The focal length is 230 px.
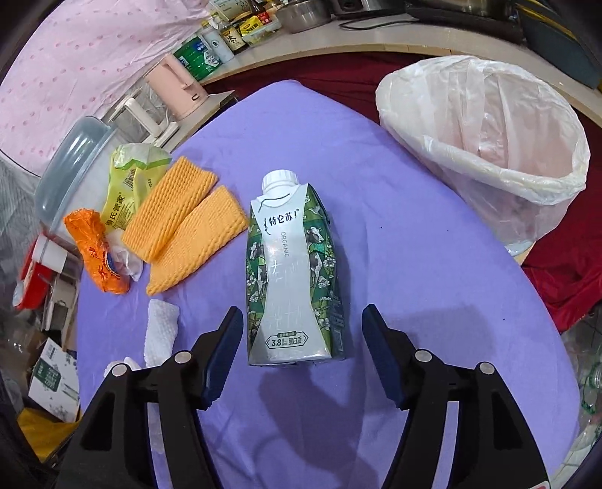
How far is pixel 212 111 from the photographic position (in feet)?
1.801

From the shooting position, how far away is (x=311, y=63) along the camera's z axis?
0.415 metres

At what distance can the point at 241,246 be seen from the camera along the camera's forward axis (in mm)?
208

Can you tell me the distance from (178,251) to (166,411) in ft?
0.679

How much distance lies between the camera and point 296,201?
15.1 cm

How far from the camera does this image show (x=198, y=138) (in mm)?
381

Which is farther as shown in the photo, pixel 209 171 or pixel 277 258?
pixel 209 171

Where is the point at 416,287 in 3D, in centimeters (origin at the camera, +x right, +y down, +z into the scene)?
(7.4, 2.3, 13.8)

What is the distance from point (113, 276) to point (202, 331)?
171mm

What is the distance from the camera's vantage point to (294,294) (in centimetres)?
12.4

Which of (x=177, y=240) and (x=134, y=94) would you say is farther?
(x=134, y=94)

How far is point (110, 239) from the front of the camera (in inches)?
8.78

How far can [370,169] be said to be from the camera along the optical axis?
192 millimetres

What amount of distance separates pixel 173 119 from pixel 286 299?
0.860m

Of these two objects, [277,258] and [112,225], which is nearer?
[277,258]

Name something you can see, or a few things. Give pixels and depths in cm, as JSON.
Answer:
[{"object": "white bag", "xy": [489, 151], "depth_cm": 26.4}, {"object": "pink kettle", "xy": [181, 87], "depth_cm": 55.1}]

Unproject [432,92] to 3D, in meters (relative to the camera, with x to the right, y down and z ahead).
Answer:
(0.181, -0.224, 0.231)

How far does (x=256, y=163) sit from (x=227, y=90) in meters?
0.684
